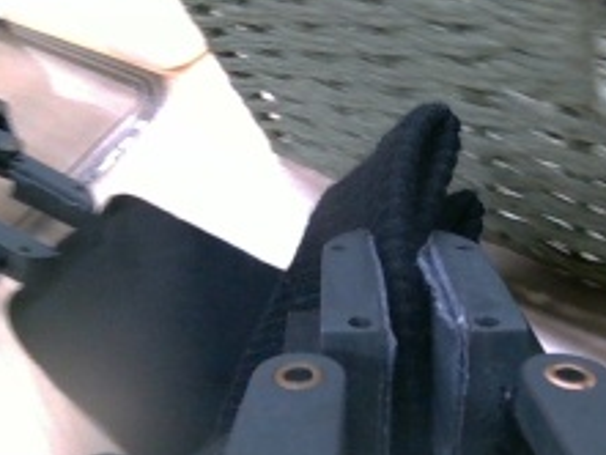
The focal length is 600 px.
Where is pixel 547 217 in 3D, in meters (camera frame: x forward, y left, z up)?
(0.164, -0.069, 0.003)

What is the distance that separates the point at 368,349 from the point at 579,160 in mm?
91

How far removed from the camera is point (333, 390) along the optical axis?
6.6 cm

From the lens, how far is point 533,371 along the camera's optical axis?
6.9 cm

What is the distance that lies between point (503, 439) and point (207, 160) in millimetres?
229

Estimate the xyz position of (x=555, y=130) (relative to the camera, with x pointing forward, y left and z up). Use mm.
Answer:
(136, -59, 23)

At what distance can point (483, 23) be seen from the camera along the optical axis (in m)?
0.13

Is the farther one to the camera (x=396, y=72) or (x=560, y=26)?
(x=396, y=72)

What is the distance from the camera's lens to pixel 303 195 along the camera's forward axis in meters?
0.24

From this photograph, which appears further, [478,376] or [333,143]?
[333,143]

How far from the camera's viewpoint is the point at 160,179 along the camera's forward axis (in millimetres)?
291

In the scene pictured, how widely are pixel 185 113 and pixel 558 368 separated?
274mm

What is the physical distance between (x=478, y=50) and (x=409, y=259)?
64mm

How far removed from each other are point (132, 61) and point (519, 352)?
33.5cm

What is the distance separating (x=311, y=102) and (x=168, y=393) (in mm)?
112

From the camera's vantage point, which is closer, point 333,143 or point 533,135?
point 533,135

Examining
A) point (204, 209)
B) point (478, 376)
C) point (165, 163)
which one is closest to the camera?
point (478, 376)

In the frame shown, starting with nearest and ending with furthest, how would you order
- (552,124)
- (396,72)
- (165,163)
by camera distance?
(552,124) < (396,72) < (165,163)

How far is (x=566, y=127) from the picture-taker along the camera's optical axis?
0.13 meters

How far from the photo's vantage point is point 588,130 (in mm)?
129

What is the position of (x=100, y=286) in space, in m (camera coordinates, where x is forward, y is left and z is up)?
(0.244, 0.081, -0.024)

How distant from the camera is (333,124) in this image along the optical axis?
0.683ft

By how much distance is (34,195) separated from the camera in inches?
10.63
